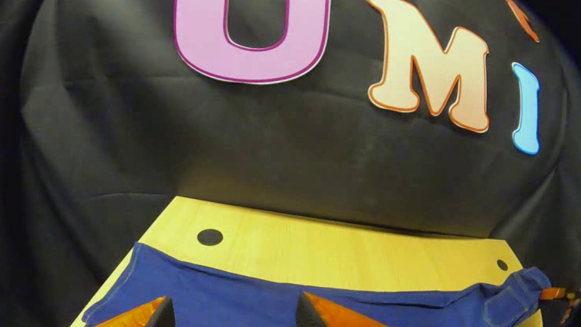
- the counter seen at [343, 252] or the surface at [165, 292] in front: The surface at [165, 292].
- depth reading for the surface at [26, 160]: 38.8 cm.
- estimated depth of the surface at [140, 153]: 50.5 cm.
- depth to the surface at [92, 213]: 53.4 cm.
- distance from camera to the surface at [389, 306]: 36.4 cm.
